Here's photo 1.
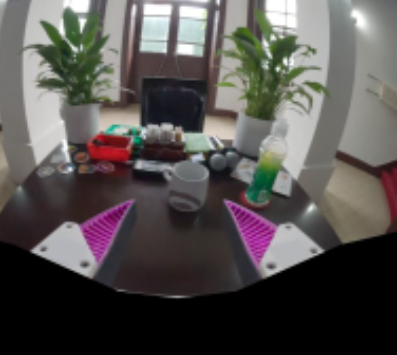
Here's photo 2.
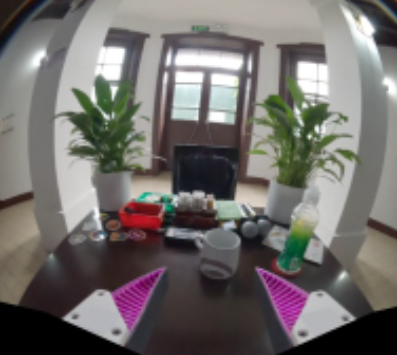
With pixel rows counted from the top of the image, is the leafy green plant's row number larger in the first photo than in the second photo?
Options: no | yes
no
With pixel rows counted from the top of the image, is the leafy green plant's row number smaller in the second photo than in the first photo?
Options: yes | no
no
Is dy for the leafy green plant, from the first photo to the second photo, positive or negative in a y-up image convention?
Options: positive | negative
negative
